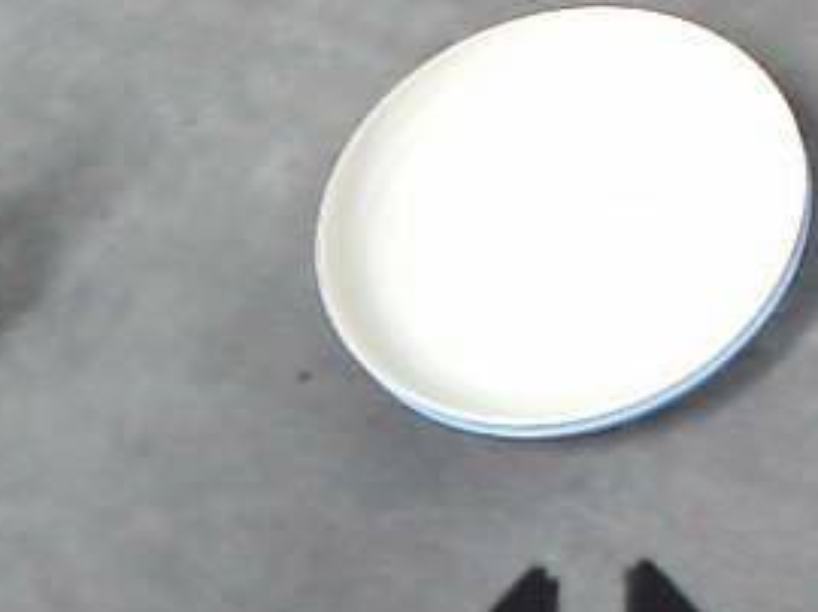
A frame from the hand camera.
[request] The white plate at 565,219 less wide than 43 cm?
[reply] Yes
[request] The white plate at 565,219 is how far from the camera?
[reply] 56.7 cm
